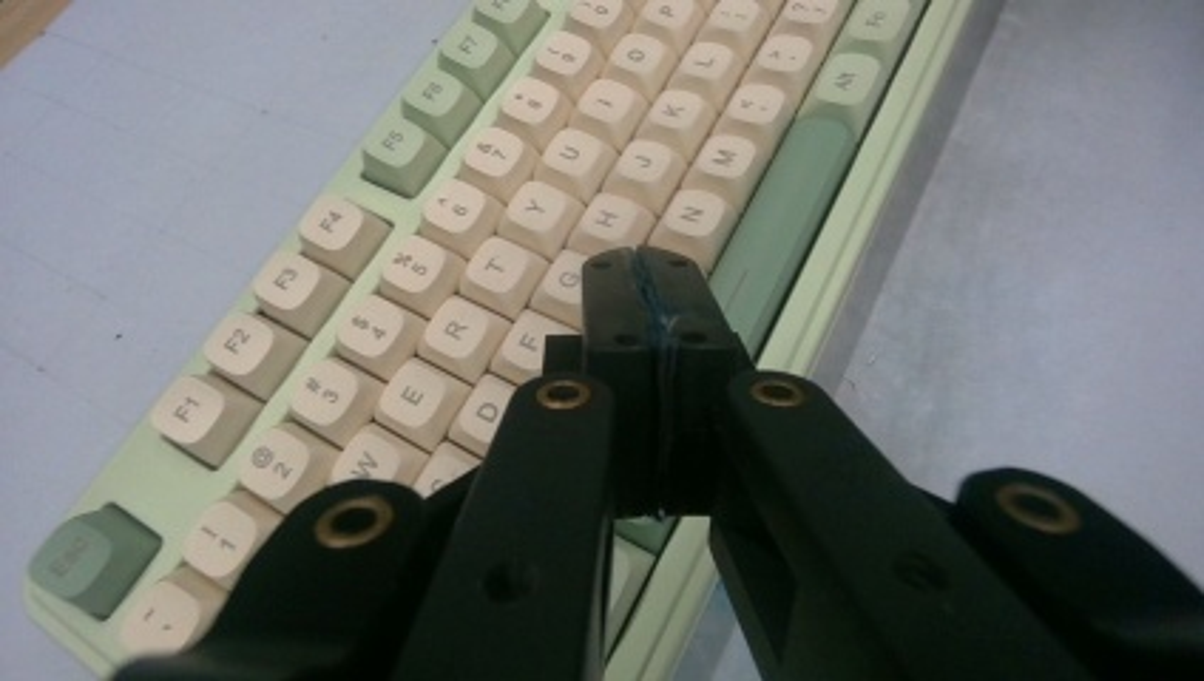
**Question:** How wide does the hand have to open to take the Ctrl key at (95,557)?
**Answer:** 2 cm

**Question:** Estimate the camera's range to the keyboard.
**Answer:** 16 cm

